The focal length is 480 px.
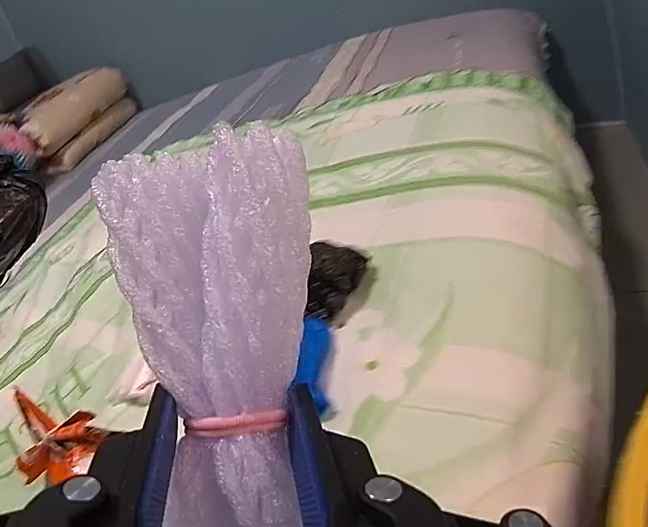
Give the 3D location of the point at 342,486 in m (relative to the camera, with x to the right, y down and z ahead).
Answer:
(0.005, 0.040, 0.081)

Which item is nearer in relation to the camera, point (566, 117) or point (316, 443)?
point (316, 443)

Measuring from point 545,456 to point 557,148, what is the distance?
431 mm

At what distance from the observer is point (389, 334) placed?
1.225 ft

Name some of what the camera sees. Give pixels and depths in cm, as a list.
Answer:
- orange wrapper [54,440]: 34.8 cm
- dark wrapper [336,267]: 41.4 cm

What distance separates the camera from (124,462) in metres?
0.079

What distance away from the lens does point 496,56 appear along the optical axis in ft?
3.156

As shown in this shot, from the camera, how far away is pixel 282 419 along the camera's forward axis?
0.354ft

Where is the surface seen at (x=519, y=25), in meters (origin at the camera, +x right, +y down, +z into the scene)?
(0.594, -0.673, 1.191)

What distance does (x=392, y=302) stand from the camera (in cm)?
40.2

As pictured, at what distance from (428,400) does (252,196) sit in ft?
0.805

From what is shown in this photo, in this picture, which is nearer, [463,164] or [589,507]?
[589,507]

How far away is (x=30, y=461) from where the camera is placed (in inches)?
13.72

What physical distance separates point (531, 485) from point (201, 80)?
82.55 inches

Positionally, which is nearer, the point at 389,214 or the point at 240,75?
the point at 389,214

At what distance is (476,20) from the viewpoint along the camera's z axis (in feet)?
4.233

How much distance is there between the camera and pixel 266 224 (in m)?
0.105

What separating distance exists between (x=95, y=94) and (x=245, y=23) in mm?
740
